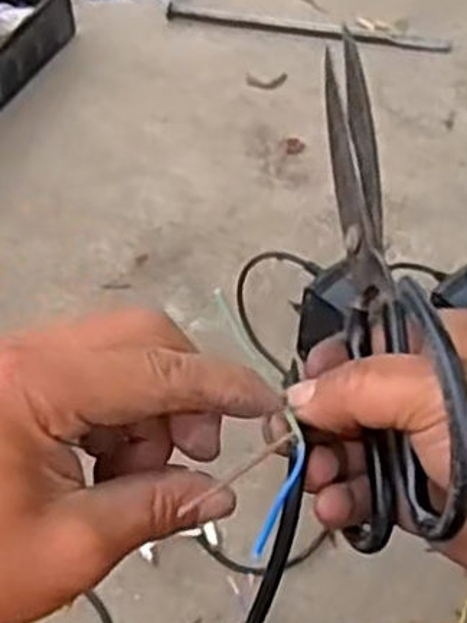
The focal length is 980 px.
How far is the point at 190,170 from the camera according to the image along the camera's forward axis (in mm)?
1065

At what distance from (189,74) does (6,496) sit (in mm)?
934

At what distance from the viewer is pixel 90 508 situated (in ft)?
0.955

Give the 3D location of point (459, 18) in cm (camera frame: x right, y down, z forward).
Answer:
(26.7, -34.1, 118.9)

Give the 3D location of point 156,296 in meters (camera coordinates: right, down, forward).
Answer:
(-0.073, -0.012, 0.956)

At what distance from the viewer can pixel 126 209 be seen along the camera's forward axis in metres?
1.023

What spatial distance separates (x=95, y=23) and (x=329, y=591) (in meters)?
0.732

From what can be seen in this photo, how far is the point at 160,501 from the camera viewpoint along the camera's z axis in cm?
30.9

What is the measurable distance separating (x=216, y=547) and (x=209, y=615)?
60 millimetres

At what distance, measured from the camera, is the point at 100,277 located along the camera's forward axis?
97.7cm

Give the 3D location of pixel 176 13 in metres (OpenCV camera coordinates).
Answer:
(-0.064, -0.343, 1.206)

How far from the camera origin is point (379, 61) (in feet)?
3.752

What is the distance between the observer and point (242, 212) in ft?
3.379

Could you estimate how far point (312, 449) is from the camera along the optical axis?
34.6 centimetres

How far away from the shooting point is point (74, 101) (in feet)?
3.651
